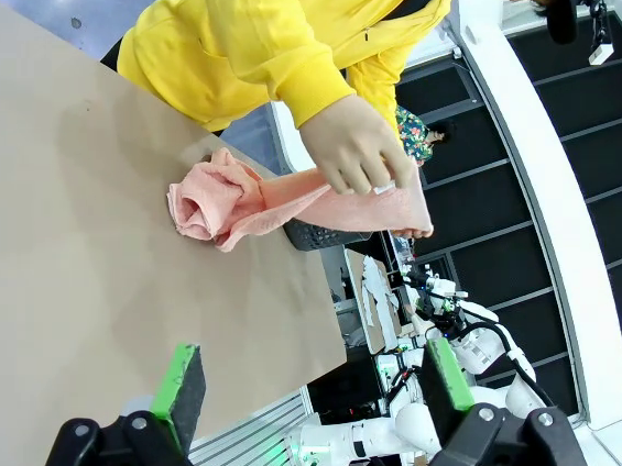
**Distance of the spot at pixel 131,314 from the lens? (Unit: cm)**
Around 48.1 centimeters

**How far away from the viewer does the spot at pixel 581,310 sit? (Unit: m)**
Around 3.643 meters

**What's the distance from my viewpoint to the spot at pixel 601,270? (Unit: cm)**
Around 359.8 centimeters

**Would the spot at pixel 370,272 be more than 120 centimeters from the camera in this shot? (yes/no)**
Yes

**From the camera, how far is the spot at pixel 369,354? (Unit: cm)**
Around 201.0 centimeters

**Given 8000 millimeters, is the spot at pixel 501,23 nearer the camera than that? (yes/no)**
Yes

